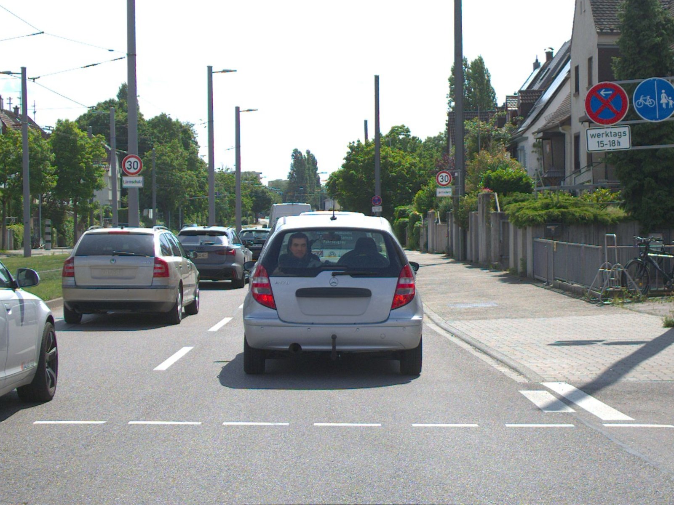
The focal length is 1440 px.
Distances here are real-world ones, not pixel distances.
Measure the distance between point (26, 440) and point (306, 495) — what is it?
269 centimetres

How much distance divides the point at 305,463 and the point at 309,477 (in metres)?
0.55

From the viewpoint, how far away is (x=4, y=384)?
10087 mm

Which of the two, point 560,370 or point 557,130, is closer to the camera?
point 560,370

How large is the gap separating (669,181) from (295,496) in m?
28.5

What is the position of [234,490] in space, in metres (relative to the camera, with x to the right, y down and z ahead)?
(-0.59, 1.35, 8.28)

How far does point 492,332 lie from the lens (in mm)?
19888

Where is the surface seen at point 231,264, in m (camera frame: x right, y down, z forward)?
(-2.46, 0.29, 33.73)

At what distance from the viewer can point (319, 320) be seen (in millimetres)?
13290

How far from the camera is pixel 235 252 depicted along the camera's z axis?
33913 mm

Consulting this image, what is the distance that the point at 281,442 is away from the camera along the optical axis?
395 inches

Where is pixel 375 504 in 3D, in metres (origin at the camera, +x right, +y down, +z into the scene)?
(0.21, 1.38, 7.92)

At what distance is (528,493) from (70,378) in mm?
6825

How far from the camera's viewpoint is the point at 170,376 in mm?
14096

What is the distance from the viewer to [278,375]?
14.2 meters

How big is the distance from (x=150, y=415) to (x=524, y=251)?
29106 millimetres

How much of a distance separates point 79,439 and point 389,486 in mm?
2733

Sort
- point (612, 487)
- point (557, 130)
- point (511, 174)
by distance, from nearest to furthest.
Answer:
point (612, 487), point (511, 174), point (557, 130)

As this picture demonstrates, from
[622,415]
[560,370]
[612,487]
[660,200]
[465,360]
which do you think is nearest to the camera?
[612,487]

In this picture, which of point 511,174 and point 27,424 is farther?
point 511,174

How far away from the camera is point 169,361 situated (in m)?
15.6

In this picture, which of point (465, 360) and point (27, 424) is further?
point (465, 360)

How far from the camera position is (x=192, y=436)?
10.4 m
